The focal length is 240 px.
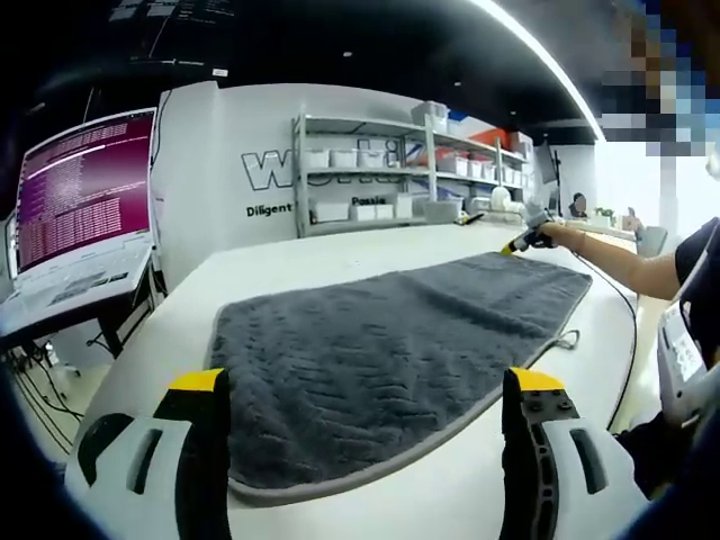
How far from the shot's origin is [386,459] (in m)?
0.110

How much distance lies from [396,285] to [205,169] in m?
2.620

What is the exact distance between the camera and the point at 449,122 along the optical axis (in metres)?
2.654

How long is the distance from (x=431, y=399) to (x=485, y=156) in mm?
4572

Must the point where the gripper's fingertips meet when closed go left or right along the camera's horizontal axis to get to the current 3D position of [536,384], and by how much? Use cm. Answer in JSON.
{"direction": "right", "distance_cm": 7.5}

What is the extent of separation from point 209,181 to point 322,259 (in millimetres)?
2272

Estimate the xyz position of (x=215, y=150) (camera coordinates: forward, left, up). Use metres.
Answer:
(2.009, 1.639, 1.307)

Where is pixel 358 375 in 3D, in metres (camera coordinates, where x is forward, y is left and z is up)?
(0.193, 0.005, -0.092)

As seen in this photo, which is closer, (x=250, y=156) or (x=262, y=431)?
(x=262, y=431)

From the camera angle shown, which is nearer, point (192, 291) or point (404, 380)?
point (404, 380)

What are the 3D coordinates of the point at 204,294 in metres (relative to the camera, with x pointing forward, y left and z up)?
(0.424, 0.342, -0.054)

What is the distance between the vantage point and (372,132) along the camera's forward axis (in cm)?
262.3

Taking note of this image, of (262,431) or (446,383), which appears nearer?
(262,431)

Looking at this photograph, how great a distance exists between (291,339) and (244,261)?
0.562m

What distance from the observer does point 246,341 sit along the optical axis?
0.243m

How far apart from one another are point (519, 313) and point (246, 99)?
3.129m

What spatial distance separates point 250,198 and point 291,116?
1.117 metres

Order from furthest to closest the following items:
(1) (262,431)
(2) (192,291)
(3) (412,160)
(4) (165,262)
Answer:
(3) (412,160)
(4) (165,262)
(2) (192,291)
(1) (262,431)

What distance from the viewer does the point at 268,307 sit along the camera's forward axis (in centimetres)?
33.7

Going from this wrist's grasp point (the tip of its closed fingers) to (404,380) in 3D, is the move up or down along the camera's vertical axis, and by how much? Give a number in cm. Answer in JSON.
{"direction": "down", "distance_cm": 4.3}

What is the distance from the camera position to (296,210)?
2.625 m

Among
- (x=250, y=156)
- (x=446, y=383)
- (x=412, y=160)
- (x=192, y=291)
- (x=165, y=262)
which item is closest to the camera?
(x=446, y=383)

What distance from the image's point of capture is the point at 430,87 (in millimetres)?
2663

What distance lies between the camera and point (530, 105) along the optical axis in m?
2.822

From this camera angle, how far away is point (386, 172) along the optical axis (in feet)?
8.826

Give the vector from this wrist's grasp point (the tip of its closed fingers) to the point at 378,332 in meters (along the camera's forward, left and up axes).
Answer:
(0.139, -0.019, -0.021)

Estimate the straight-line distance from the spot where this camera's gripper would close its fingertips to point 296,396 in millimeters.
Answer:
82
